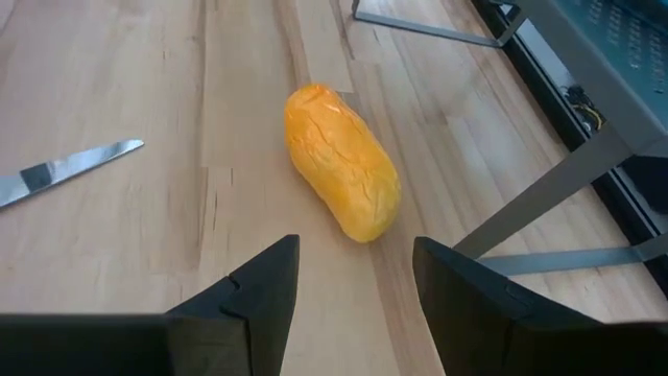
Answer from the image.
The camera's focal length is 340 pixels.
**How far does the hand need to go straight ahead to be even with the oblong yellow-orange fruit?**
About 110 mm.

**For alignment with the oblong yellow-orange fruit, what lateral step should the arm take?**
4 mm left.

